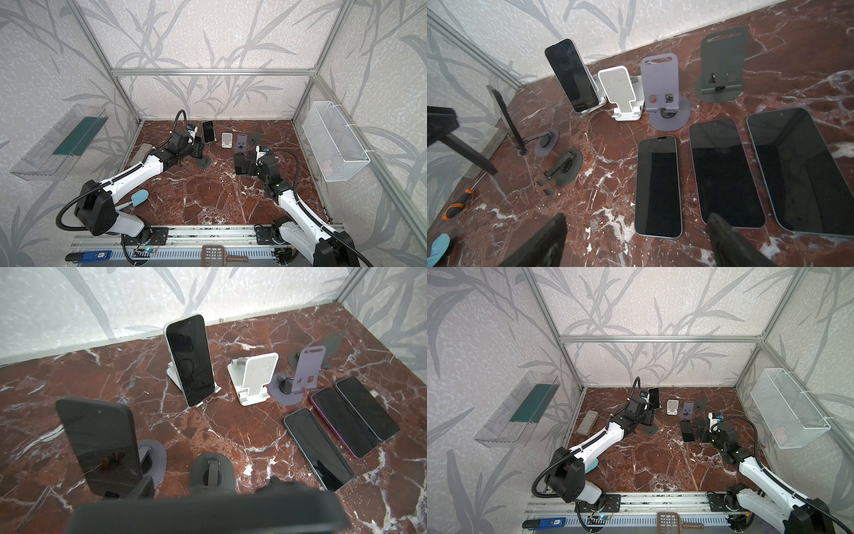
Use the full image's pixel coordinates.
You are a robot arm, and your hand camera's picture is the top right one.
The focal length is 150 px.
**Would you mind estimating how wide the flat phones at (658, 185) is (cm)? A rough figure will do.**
Around 7 centimeters.

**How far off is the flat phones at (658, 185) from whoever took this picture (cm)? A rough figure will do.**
Around 24 centimeters.

